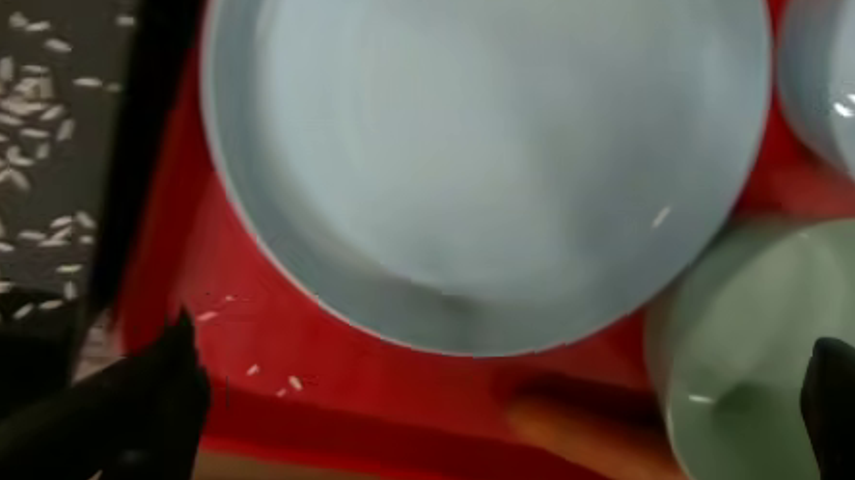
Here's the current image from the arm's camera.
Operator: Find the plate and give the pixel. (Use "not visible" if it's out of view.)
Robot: <487, 72>
